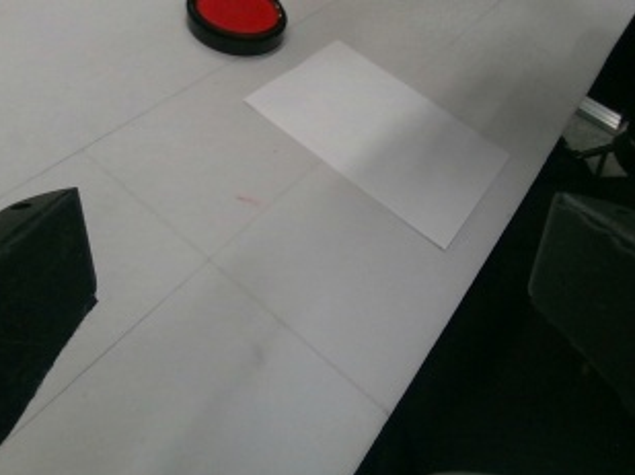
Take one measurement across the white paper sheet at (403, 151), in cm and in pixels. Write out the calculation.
Real size ≈ 14.8 cm
Endpoints: (287, 71), (477, 202)
Size in the image = sqrt((477 - 287)^2 + (202 - 71)^2) = 231 px
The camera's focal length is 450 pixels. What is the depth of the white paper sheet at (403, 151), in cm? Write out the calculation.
Distance = focal length * real size / size in the image = 450 * 14.8 / 231 = 28.8 cm
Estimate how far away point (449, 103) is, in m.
0.315
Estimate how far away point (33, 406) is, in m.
0.168
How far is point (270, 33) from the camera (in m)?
0.295
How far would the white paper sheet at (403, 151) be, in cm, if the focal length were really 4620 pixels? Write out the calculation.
Distance = focal length * real size / size in the image = 4620 * 14.8 / 231 = 296.0 cm
